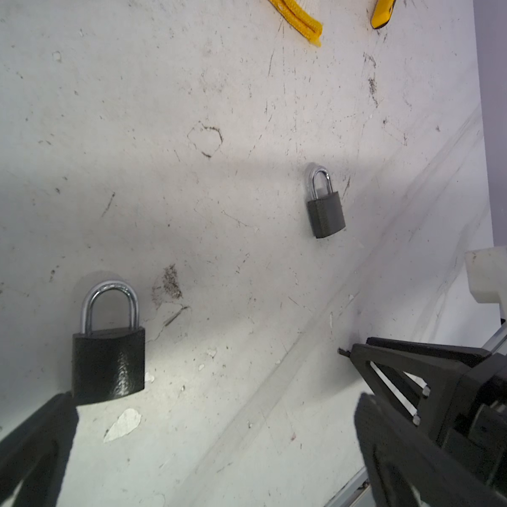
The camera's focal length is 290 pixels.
Query: What is the separation between the fingertips and the silver shackle at (114,284)?
[1] 0.15 metres [2] 0.08 metres
Result: 2
Query: So is the padlock at (109,351) left of the fingers, or right of them?
[1] right [2] left
Result: 2
Query: After a 0.058 metres push forward along its pointing axis, is the end effector still shy of the padlock at (109,351)?
[1] No [2] Yes
Result: 1
